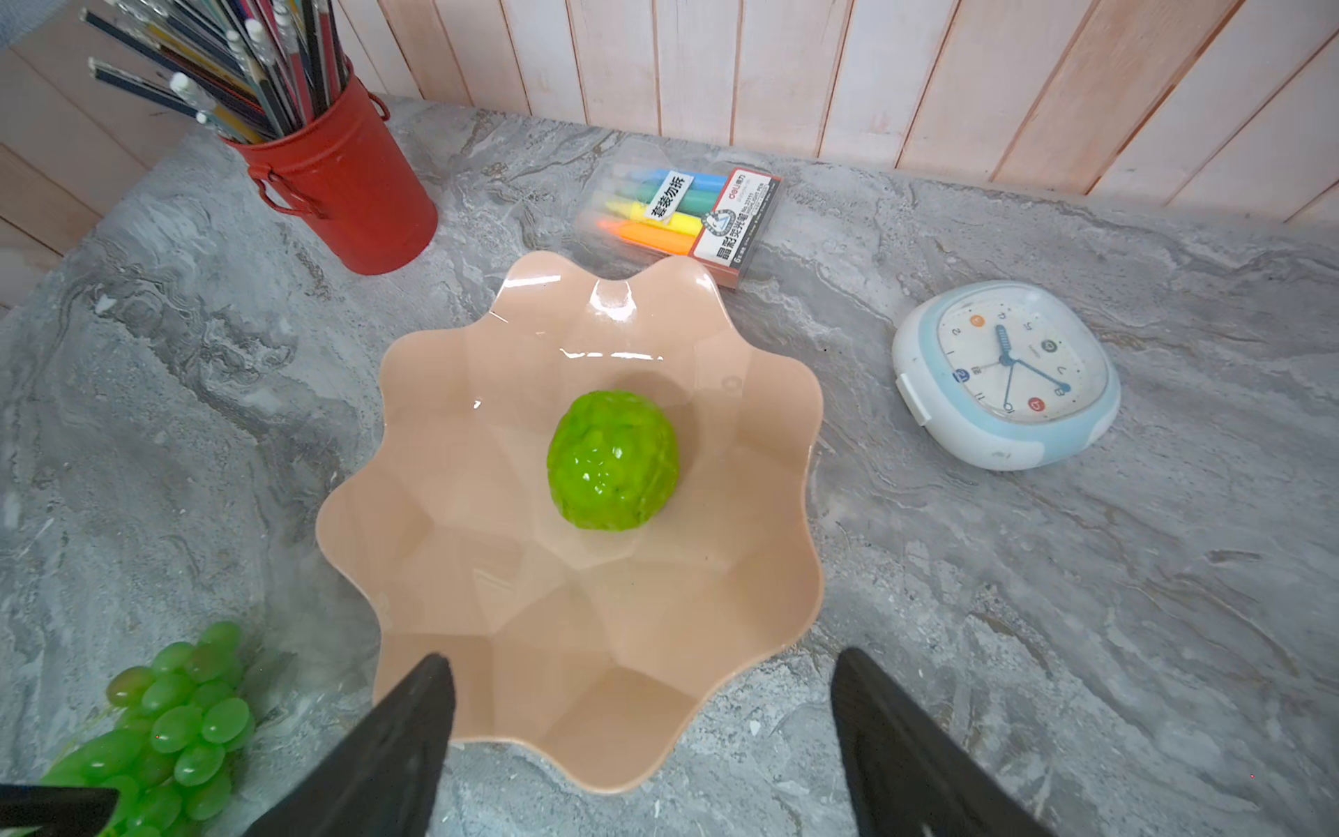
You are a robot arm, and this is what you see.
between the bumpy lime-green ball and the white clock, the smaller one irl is the bumpy lime-green ball.
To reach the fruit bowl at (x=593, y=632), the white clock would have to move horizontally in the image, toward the left.
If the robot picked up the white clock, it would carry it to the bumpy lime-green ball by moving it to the left in the frame.
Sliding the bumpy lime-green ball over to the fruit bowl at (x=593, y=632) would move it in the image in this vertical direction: down.
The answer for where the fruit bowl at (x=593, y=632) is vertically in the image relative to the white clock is down.
